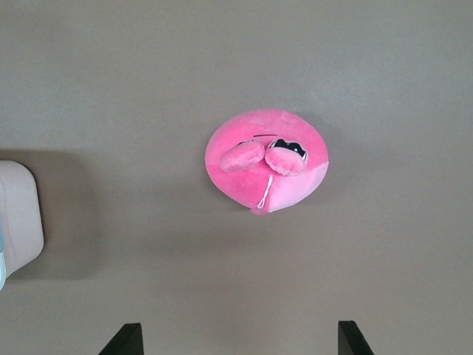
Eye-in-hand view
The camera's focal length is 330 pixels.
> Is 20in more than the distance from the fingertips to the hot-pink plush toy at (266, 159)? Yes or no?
Yes
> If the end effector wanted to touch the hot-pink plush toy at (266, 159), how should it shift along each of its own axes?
0.7in right, then 3.6in up, then 10.8in forward
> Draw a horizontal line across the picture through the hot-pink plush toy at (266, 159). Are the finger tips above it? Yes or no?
No
